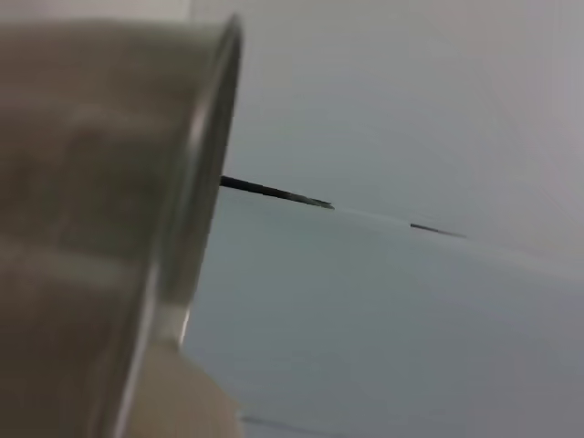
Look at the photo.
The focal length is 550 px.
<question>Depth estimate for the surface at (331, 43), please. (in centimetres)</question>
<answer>Around 70.7 cm.</answer>
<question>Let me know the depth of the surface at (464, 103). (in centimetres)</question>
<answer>About 73.6 cm from the camera.</answer>
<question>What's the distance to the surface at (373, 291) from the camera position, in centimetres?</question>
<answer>That's 74.5 cm.</answer>
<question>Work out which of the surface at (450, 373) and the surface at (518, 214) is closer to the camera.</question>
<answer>The surface at (450, 373) is the nearer one.</answer>
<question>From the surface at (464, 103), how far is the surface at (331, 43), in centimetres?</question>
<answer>About 19.4 cm, straight-line.</answer>
